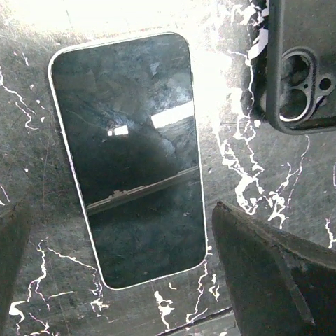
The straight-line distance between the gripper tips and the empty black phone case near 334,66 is 0.144 metres.
